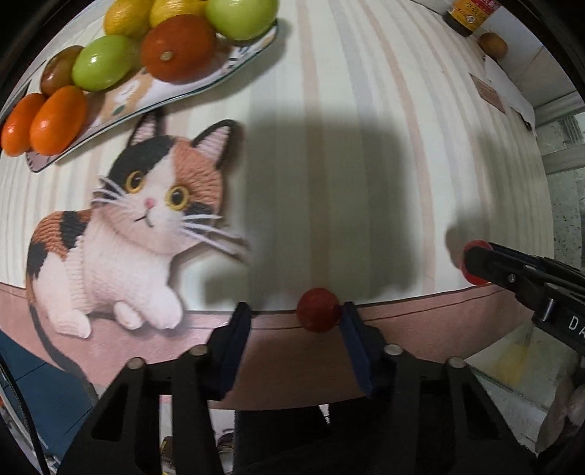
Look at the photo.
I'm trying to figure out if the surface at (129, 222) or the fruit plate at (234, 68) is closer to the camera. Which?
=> The fruit plate at (234, 68).
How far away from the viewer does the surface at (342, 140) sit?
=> 14.0 cm.
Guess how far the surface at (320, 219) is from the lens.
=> 13.8 cm.
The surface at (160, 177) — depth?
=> 12.6 cm.
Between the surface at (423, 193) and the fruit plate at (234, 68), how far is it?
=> 15.9 cm.
